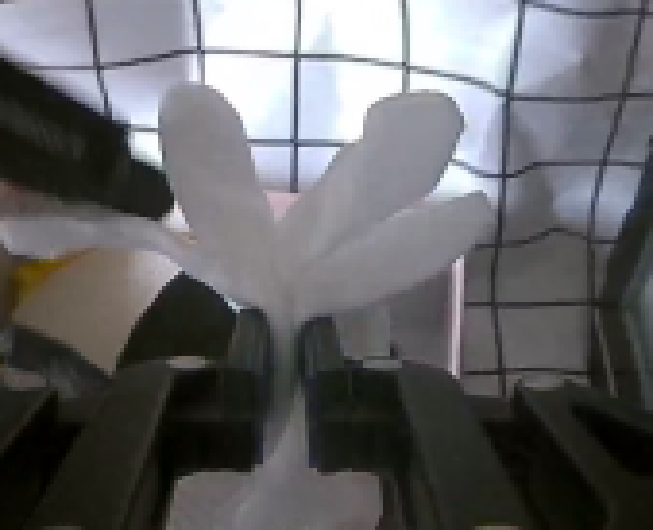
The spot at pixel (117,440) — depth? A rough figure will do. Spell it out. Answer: Eight centimetres.
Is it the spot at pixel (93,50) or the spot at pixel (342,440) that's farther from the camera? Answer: The spot at pixel (93,50).
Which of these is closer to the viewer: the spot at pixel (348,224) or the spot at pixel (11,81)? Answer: The spot at pixel (11,81).
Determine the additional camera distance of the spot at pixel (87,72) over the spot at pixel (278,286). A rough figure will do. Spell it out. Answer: Eighteen centimetres.
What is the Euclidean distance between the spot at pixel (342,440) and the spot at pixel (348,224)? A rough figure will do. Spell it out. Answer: Five centimetres.
